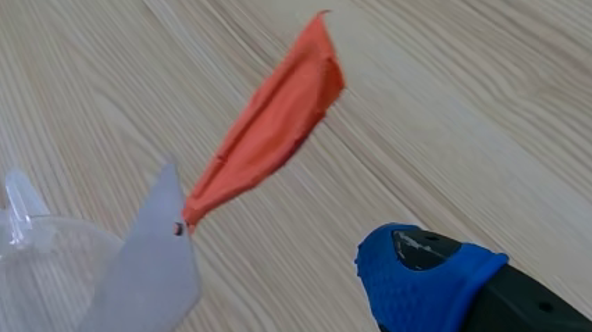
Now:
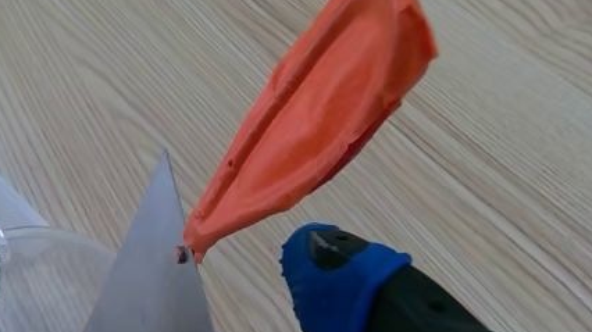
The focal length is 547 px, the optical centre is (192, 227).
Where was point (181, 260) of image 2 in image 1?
[178, 233]
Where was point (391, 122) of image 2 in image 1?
[364, 164]
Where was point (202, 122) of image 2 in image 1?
[201, 151]
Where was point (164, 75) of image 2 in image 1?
[171, 108]
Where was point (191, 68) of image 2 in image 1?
[195, 104]
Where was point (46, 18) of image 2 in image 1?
[70, 50]
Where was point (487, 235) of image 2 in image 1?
hidden
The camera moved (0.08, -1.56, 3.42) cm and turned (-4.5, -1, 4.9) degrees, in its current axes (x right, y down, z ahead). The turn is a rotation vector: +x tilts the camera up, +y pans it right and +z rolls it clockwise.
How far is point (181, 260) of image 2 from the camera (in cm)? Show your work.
Same point in image 1: (178, 233)
Lens distortion: small
Corrected for the turn = (178, 233) rotated by (4.5, 1, -4.9) degrees = (186, 191)
Shift in y = 191 - 260 = -69 px
Pixels from centre = 191 - 227 = -36 px
Depth = (focal length * move down - pixels from centre * move ahead) / shift = (547 * (-1.56) - (-36) * 3.42) / (-69) = (-853.32 - (-123.12)) / (-69) = -730.2 / (-69) = 10.6 cm
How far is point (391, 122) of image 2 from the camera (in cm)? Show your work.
Same point in image 1: (364, 164)
Lens distortion: small
Corrected for the turn = (364, 164) rotated by (4.5, 1, -4.9) degrees = (369, 104)
Shift in x = 369 - 391 = -22 px
Pixels from centre = 369 - 192 = 177 px
Depth = (focal length * move right - pixels from centre * move ahead) / shift = (547 * 0.08 - 177 * 3.42) / (-22) = (43.76 - 605.34) / (-22) = -561.58 / (-22) = 25.5 cm
